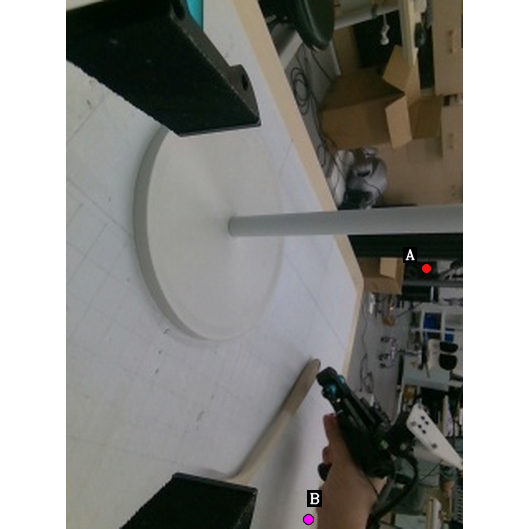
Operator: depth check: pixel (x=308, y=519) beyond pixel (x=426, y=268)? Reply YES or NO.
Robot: NO
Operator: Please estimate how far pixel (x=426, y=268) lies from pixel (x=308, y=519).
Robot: Around 306.3 centimetres
